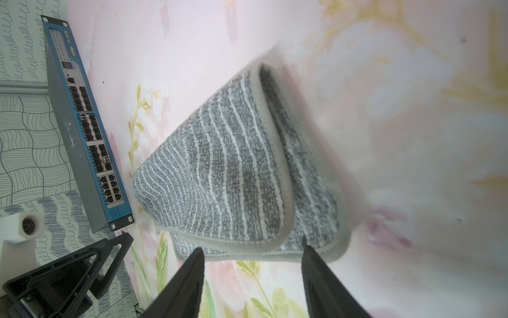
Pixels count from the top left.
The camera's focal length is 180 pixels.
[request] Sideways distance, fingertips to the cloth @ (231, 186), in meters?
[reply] 0.017m left.
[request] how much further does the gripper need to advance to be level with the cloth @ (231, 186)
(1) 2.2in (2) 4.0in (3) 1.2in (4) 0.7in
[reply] 1
